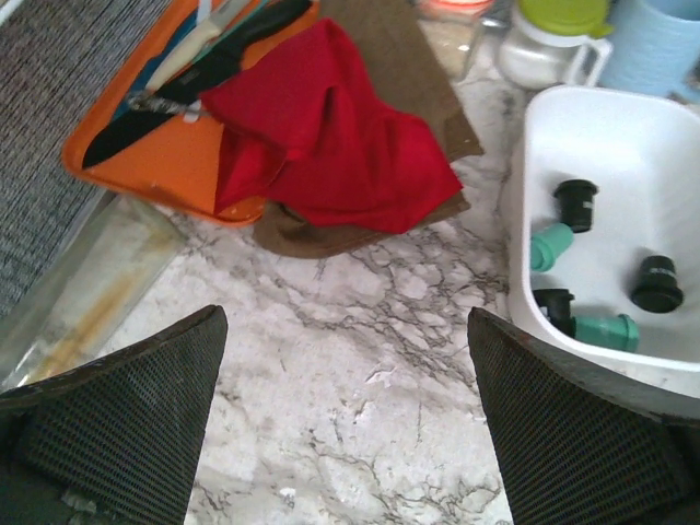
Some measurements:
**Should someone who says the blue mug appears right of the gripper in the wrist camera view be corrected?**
no

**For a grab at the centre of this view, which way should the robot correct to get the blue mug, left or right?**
right

